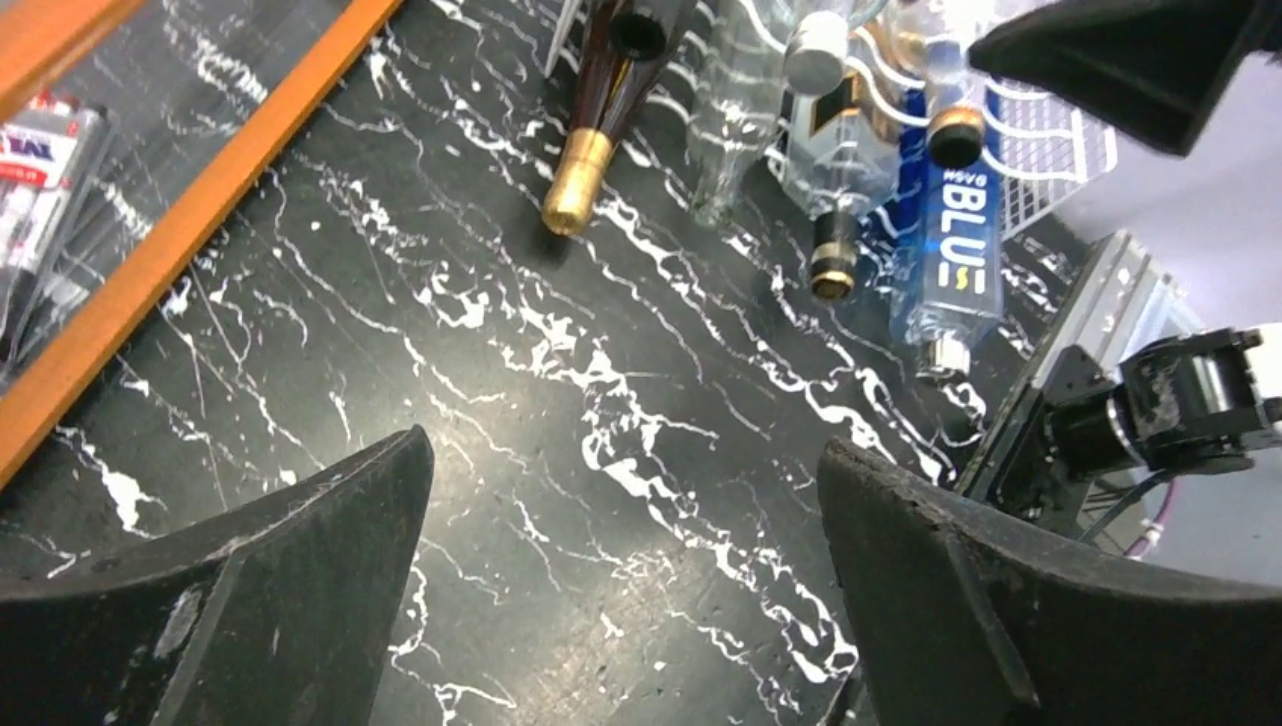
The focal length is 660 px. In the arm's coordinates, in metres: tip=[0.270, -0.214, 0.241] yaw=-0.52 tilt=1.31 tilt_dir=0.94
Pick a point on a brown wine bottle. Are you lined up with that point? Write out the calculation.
Brown wine bottle: at (634, 29)
Where the gripper would land, going straight down: (469, 563)
Gap right in the picture ≈ 0.033 m
Gap up in the picture ≈ 0.233 m
Picture right, in the arm's axes = (cos(yaw), sin(yaw)) = (cos(-0.52), sin(-0.52)) = (0.868, -0.497)
Picture up, in the arm's axes = (-sin(yaw), cos(yaw)) = (0.497, 0.868)
Move = gap right × picture right + gap up × picture up = 0.033 × (0.868, -0.497) + 0.233 × (0.497, 0.868) = (0.144, 0.186) m
Target = tip + move = (0.270, -0.214) + (0.144, 0.186) = (0.414, -0.028) m
Length of the move = √(0.144² + 0.186²) = 0.235 m
Lined up (within 0.02 m)? 0.235 ≥ 0.02, so no
